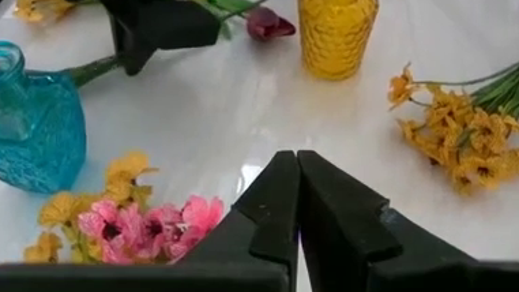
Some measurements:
- Report the distance the amber vase at (338, 3) lies ahead of the fingertips along the gripper's heading.
(1) 29.7cm
(2) 15.9cm
- 1
- To point the jaws dead-on at the amber vase at (338, 3), how much should they move horizontally and vertically in the gripper's frame?
(1) left by 6.4cm and up by 0.4cm
(2) right by 6.4cm and up by 0.4cm
- 2
